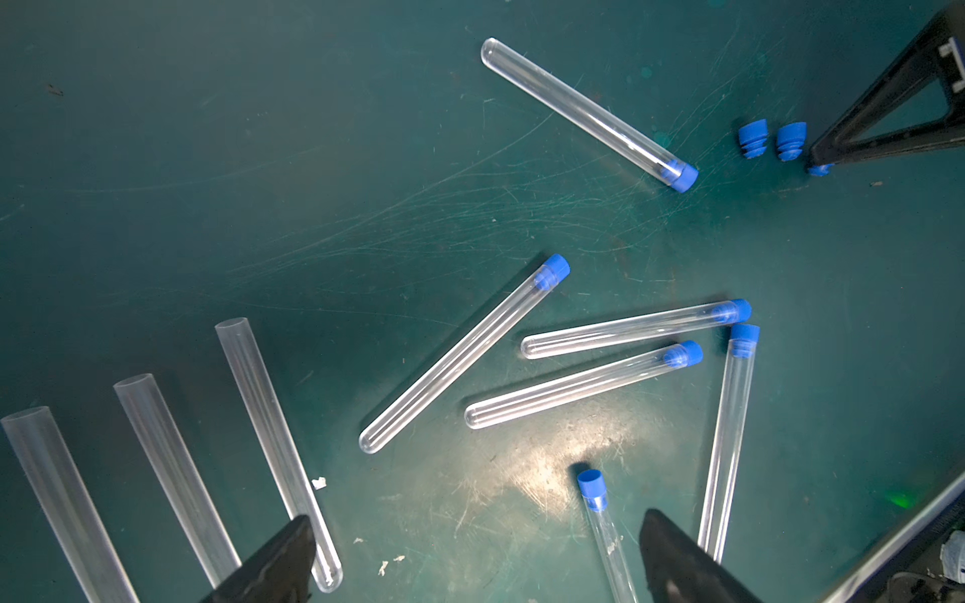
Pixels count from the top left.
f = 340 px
| forward end effector travel left to the stoppered test tube at <668, 323> | 13.9 cm |
